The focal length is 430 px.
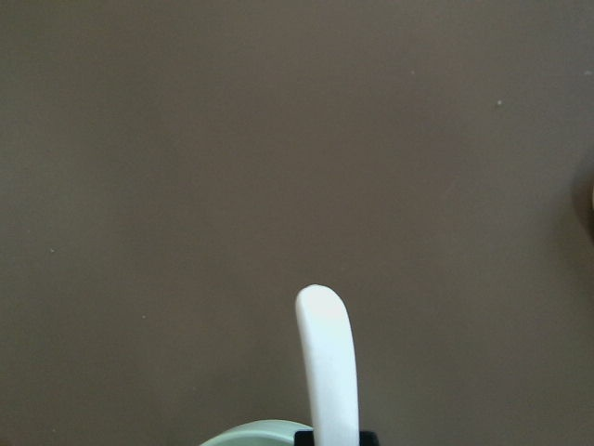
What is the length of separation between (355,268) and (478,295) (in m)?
0.072

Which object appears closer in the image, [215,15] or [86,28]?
[215,15]

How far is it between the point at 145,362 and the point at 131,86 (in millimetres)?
202

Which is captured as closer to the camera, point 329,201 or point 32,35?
point 329,201

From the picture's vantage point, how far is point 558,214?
235 millimetres

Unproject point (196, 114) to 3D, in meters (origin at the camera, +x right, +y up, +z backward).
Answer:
(-0.071, 0.074, -0.298)

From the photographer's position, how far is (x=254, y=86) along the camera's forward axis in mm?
285

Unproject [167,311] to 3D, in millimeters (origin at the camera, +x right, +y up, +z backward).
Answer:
(-94, -65, -309)

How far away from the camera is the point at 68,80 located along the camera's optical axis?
329mm

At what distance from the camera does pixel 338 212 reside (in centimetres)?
27.1

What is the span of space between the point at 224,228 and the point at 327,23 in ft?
0.486

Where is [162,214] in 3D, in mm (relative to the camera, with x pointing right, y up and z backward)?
(-97, 5, -308)

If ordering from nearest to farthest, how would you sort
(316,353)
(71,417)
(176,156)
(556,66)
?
(316,353)
(556,66)
(176,156)
(71,417)

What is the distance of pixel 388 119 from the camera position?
0.261m

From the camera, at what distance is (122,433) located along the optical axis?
32.2cm

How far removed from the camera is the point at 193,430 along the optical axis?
0.305m

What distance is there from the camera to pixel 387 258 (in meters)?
0.262

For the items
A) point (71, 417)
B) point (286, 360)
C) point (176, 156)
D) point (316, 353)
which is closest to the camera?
point (316, 353)

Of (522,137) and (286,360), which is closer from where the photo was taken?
(522,137)

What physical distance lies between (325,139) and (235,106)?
67 millimetres

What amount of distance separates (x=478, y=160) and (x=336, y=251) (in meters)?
0.099

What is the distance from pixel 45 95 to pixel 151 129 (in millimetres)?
103

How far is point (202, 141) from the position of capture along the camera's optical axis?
11.70 inches
